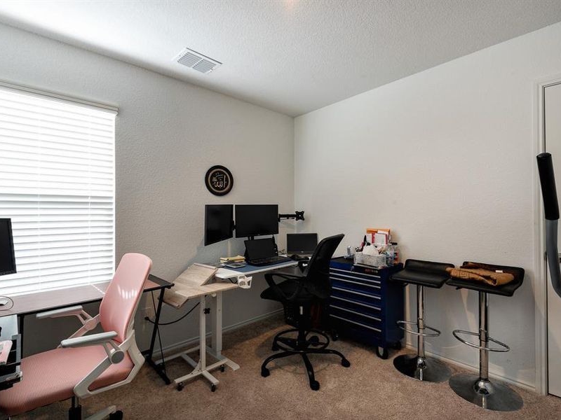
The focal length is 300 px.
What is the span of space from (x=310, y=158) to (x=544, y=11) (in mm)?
2519

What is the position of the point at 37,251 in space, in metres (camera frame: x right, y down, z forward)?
(-1.83, 0.31, 2.31)

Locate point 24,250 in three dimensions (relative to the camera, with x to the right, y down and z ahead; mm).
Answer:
(-1884, 297, 2259)

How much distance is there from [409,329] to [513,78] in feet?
7.76

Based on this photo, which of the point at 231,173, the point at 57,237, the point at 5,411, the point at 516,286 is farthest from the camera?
the point at 231,173

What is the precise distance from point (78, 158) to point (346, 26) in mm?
2362

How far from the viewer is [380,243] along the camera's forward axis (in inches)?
116

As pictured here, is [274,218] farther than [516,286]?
Yes

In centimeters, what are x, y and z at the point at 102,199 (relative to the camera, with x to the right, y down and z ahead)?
(-153, -9, 262)

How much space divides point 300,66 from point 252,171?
1.37 m

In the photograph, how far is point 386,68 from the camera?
2.78 meters

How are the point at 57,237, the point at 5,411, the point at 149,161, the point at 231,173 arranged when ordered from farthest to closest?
the point at 231,173 > the point at 149,161 > the point at 57,237 > the point at 5,411

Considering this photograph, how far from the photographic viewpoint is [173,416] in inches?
79.5

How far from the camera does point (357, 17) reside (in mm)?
2069

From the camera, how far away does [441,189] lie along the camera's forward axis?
2713 mm

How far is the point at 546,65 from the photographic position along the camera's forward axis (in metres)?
2.16

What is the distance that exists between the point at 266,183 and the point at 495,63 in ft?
8.42

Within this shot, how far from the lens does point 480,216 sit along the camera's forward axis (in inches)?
97.3

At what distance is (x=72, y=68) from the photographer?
8.05 feet

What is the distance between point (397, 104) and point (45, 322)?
3.64 metres

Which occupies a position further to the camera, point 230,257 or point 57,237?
point 230,257

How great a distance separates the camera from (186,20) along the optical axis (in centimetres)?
211
